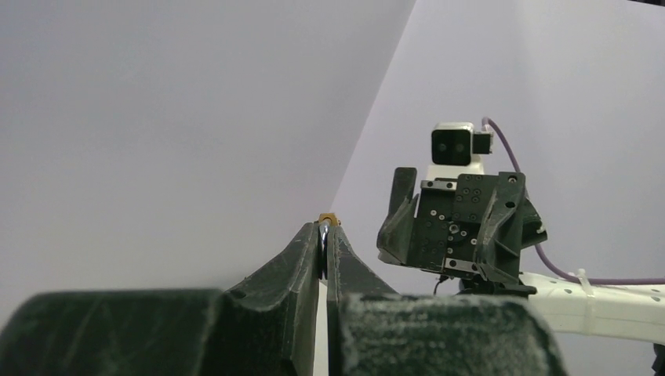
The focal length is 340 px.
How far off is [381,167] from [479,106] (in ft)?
0.975

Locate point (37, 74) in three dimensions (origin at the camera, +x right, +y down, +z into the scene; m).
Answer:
(-0.346, -0.136, 0.388)

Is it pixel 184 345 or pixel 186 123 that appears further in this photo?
pixel 186 123

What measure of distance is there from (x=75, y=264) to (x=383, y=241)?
0.509 metres

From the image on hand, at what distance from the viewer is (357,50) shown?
0.827 metres

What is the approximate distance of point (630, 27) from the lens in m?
0.687

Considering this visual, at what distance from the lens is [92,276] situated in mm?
548

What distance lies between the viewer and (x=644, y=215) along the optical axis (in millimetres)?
674

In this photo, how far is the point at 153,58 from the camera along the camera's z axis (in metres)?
0.477

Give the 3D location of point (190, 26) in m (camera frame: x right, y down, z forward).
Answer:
(-0.216, -0.245, 0.498)

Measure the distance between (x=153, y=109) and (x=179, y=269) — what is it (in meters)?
0.339

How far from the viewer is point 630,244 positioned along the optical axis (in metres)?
0.681

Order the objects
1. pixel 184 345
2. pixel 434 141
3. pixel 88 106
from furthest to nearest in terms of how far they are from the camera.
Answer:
pixel 88 106 > pixel 434 141 > pixel 184 345

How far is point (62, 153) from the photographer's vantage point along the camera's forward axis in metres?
0.441

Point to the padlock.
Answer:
(329, 217)

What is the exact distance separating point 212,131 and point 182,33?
16.8cm

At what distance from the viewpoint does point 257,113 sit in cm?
66.9

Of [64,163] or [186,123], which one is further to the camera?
[186,123]
